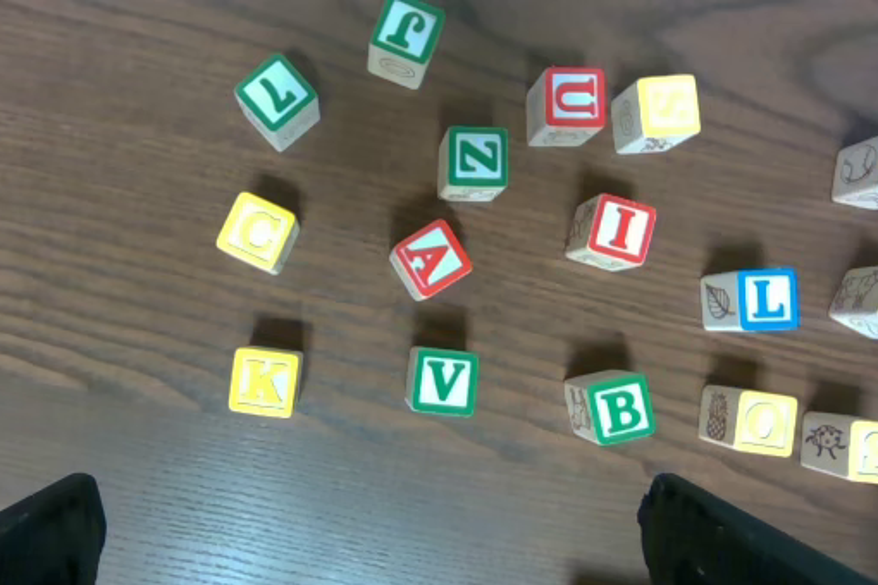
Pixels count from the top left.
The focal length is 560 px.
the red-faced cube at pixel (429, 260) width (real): 1.3in
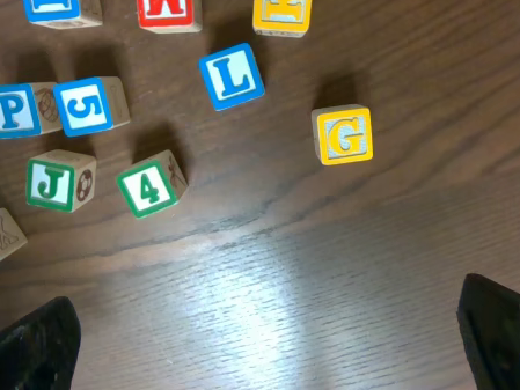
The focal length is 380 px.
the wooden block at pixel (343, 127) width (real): 1.3in
